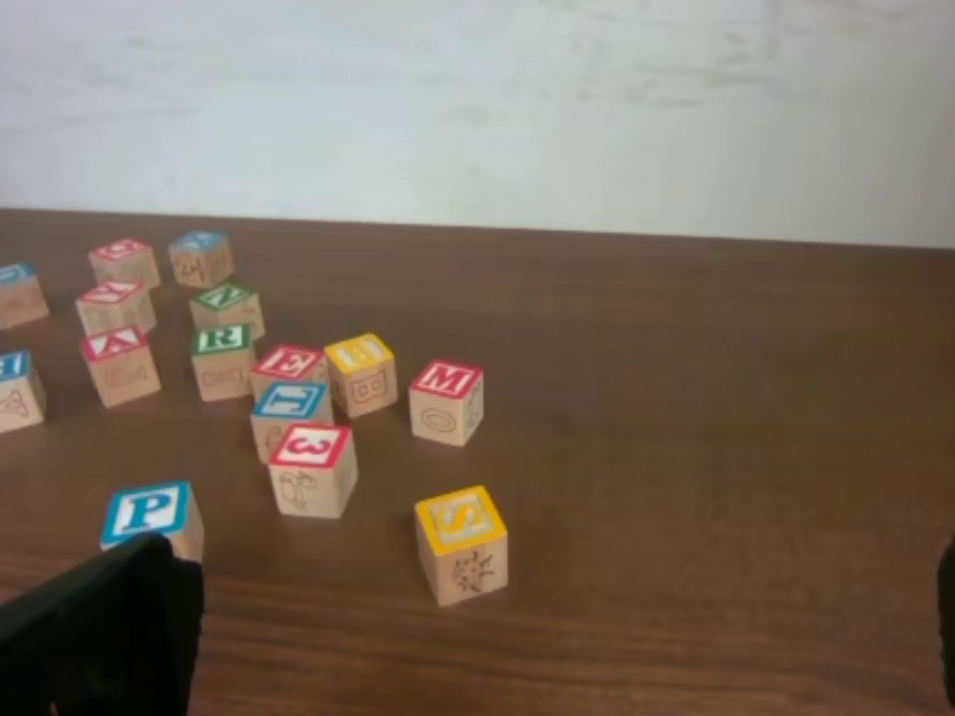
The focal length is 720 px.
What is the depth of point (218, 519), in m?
0.33
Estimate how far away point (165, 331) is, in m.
0.47
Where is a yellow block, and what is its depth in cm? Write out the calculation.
Position in the image: (457, 515)
Edges: (426, 530), (494, 509)
Size in pixels = √((494 − 426)² + (530 − 509)²) = 71 px
Real size ≈ 2.9 cm
Depth = focal length × real size / size in pixels = 720 × 2.9 / 71 = 29.4 cm
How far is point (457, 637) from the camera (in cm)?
28.0
